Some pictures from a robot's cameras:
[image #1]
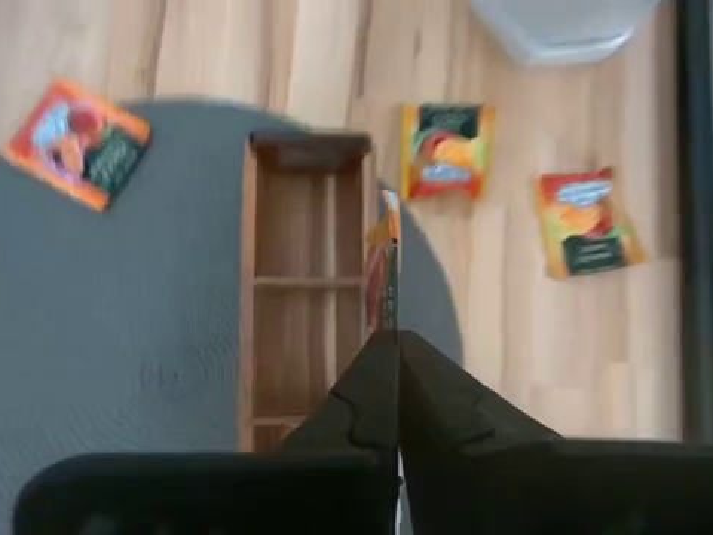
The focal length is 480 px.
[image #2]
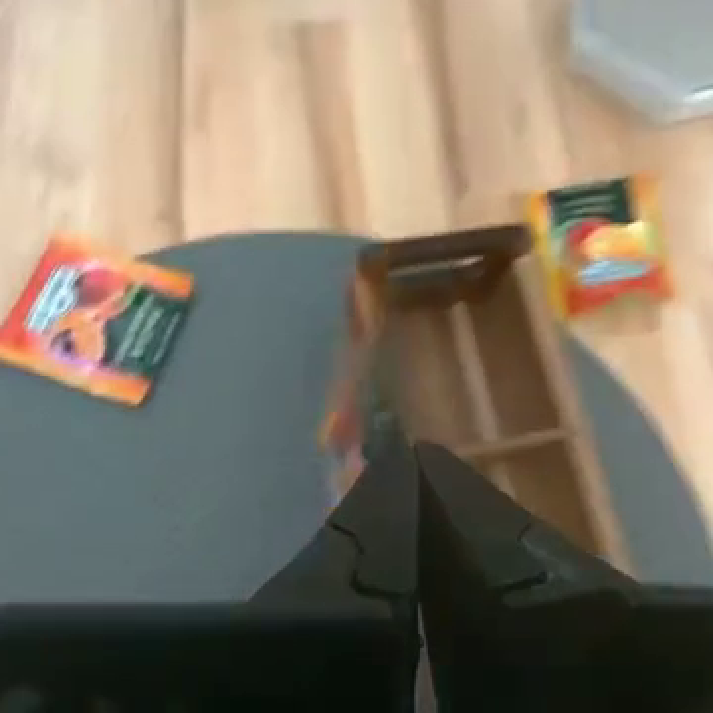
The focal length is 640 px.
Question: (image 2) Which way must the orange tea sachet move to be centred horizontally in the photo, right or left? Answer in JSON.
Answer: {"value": "right"}

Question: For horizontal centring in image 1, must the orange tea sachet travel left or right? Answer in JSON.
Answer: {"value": "left"}

